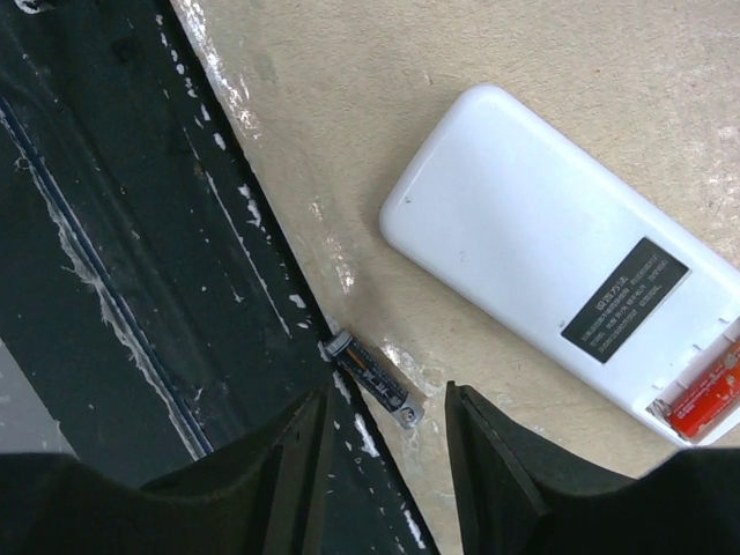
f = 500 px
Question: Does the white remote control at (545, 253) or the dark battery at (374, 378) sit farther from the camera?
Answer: dark battery

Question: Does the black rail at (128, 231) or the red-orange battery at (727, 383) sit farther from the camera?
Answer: black rail

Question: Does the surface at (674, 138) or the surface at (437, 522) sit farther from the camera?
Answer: surface at (437, 522)

